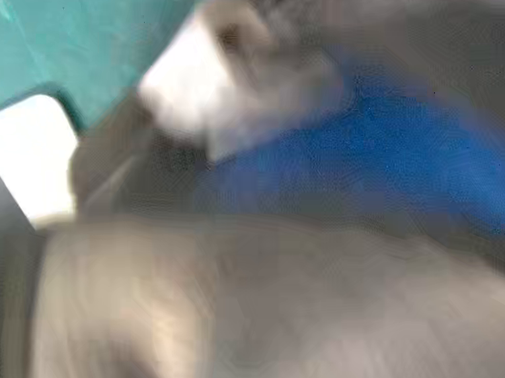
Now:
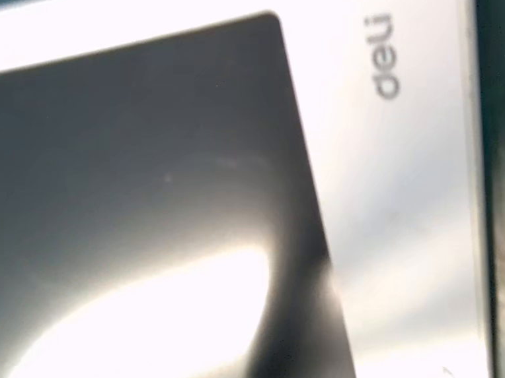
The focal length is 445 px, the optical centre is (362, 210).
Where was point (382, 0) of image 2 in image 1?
[35, 147]
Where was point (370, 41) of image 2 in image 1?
[36, 169]
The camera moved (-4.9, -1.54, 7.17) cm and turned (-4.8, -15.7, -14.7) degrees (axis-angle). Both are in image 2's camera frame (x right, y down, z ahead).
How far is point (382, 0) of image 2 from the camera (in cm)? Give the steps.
In image 1: (35, 147)
Lens distortion: small, but non-square pixels can throw off triangulation
Estimated depth ≈ 6.7 cm
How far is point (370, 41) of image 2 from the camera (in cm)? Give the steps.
In image 1: (36, 169)
Lens distortion: small, but non-square pixels can throw off triangulation
Estimated depth ≈ 7.0 cm
